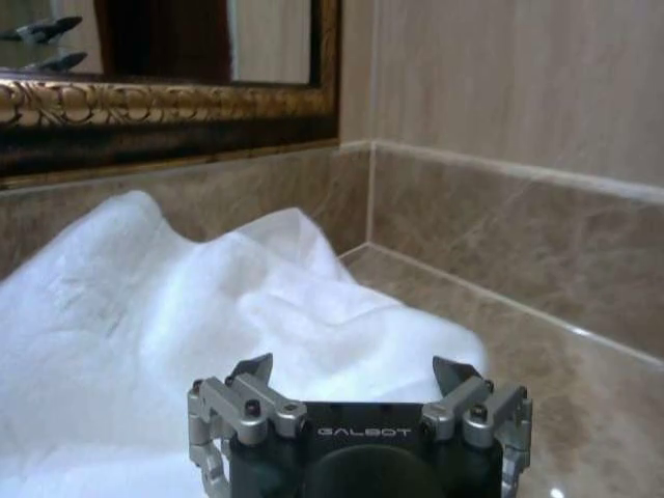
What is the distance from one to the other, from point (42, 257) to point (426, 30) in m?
0.414

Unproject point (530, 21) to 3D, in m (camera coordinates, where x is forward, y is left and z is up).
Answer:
(0.344, -0.197, 0.175)

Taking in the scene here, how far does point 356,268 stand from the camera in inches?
17.53

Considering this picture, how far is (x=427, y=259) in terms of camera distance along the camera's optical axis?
43.7cm

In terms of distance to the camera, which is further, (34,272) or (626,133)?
(626,133)

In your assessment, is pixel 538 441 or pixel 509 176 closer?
pixel 538 441

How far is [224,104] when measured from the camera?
0.295 metres

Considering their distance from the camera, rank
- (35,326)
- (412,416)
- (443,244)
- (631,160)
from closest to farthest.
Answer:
(412,416), (35,326), (631,160), (443,244)

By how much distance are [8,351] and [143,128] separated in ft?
0.443

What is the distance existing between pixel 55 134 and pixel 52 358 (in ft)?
0.354

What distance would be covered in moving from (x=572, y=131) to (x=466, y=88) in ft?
0.376

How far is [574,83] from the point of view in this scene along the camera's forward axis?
1.072 ft

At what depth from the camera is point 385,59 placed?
45.6 cm

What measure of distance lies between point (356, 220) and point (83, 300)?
0.327m

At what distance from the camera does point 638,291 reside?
1.000ft

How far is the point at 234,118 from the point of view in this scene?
1.000 feet

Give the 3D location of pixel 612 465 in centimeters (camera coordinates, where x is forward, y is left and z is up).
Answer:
(21.8, -17.8, -10.5)

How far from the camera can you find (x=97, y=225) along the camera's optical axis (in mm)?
229

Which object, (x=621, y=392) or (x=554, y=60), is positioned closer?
(x=621, y=392)

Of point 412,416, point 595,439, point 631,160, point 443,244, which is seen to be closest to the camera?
point 412,416

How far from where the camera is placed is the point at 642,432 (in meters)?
0.243

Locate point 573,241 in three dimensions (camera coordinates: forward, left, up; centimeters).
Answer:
(33.3, -23.3, 0.7)

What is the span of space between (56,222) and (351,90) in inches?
13.20
